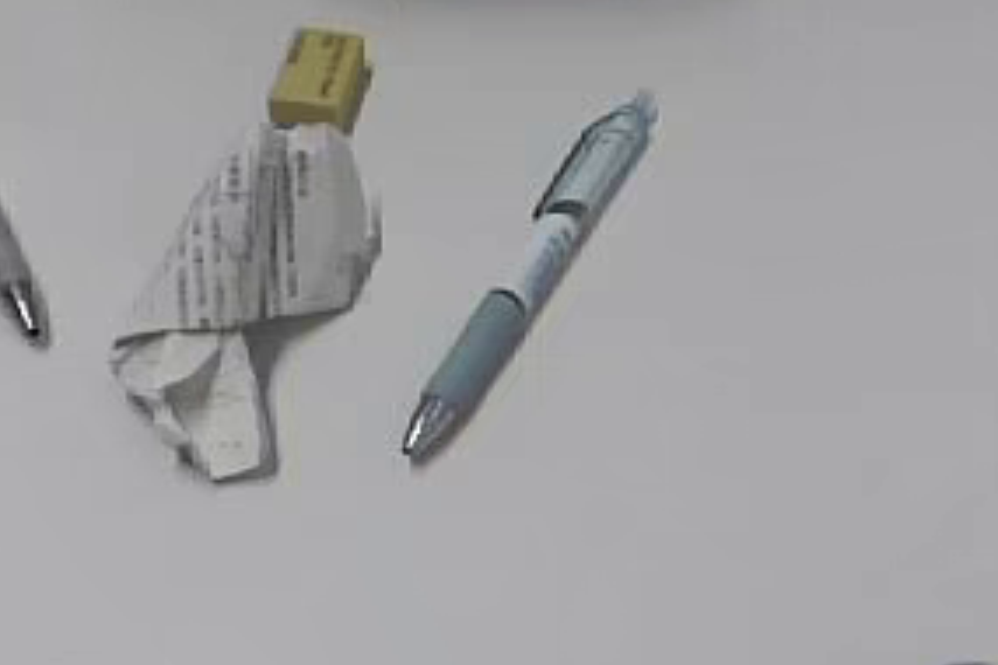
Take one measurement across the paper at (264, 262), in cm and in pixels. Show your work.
Actual size ≈ 9.1 cm
Endpoints: (172, 445), (332, 130)
Size in the image = √((332 - 172)² + (445 - 130)²) = 353 px
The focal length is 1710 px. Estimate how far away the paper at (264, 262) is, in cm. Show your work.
Depth = focal length × actual size / size in the image = 1710 × 9.1 / 353 = 44.1 cm
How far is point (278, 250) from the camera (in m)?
0.43
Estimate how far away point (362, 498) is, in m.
0.41
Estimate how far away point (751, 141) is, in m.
0.49
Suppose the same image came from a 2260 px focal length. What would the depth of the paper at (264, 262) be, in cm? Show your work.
Depth = focal length × actual size / size in the image = 2260 × 9.1 / 353 = 58.3 cm
